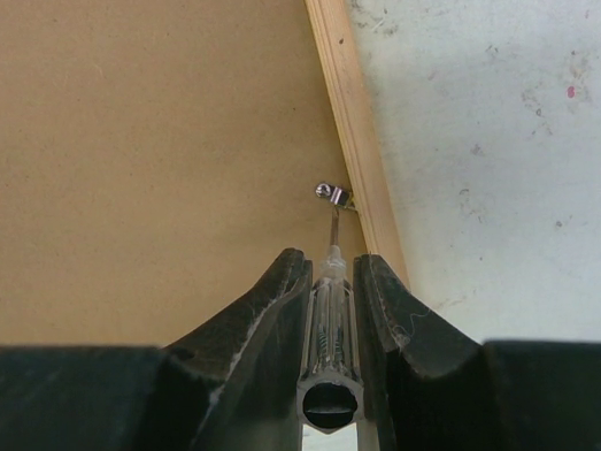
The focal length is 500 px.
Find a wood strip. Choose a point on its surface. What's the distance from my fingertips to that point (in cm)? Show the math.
Where the fingertips would meet: at (330, 258), depth ≈ 14.9 cm
Wood strip: at (336, 70), depth ≈ 21.7 cm
Forward = object depth − fingertip depth = 21.7 − 14.9 = 6.8 cm
Right of the fingertips ≈ 0.1 cm
Down from the fingertips ≈ -7.3 cm
Distance = √(forward² + right² + down²) = √(6.8² + 0.1² + (-7.3)²) = 10.0 cm
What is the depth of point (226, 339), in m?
0.078
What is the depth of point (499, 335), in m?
0.269
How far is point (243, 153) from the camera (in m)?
0.220
